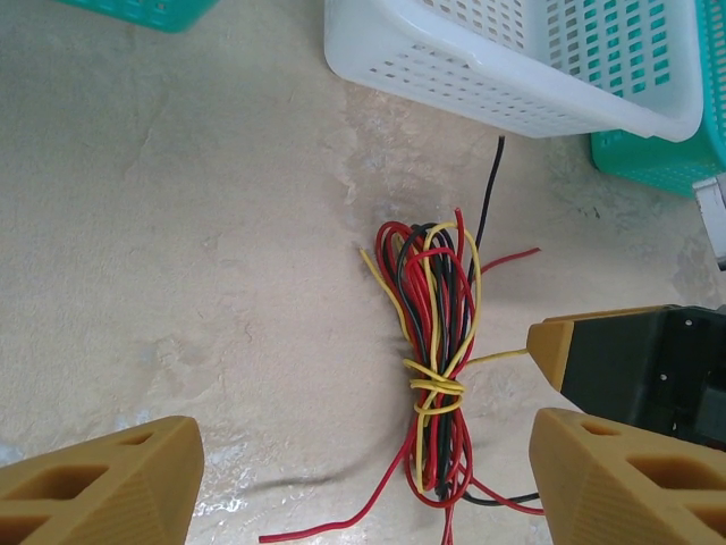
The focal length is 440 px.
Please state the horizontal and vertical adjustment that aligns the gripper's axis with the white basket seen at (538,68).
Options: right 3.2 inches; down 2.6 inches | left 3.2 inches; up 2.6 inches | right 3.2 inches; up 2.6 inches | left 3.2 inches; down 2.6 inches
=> right 3.2 inches; up 2.6 inches
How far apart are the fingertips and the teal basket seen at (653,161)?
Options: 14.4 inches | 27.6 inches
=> 14.4 inches
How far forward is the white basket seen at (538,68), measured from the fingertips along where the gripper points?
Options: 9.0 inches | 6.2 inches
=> 6.2 inches
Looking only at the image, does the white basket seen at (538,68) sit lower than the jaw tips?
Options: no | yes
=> no
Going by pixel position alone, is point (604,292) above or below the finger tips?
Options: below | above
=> above
